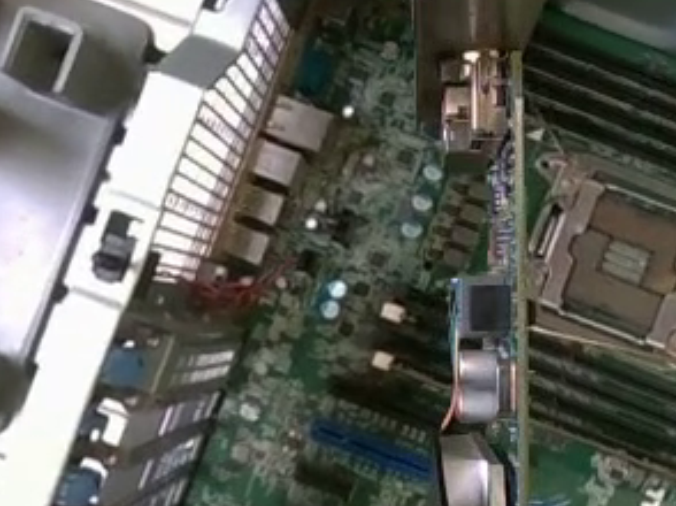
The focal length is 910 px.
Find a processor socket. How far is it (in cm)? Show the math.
Pixel: (635, 251)
Edge pixels: (615, 340), (662, 181)
Apparent size = sqrt((662 - 615)^2 + (340 - 181)^2) = 166 px
True size ≈ 7.2 cm
Distance from the camera = focal length * true size / apparent size = 910 * 7.2 / 166 = 39.5 cm
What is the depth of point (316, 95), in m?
0.392
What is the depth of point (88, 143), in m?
0.417
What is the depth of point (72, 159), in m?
0.418
